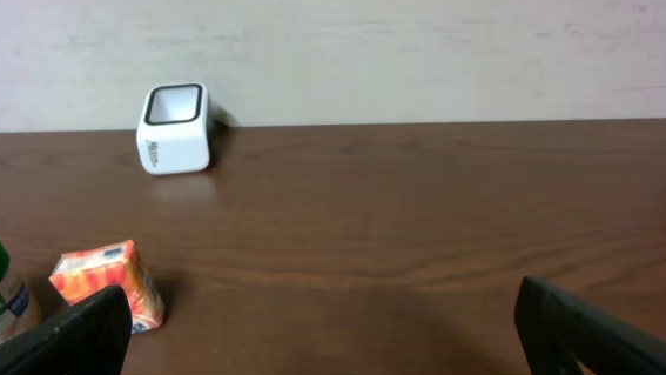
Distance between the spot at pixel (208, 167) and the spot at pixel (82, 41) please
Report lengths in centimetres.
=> ~29 centimetres.
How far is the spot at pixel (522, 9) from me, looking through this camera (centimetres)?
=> ~52 centimetres.
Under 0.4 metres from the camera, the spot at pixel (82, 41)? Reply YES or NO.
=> NO.
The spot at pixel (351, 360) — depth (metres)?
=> ~0.27 metres.
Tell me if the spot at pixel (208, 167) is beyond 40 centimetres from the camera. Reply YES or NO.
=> YES.
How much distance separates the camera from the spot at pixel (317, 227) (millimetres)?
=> ~394 millimetres.
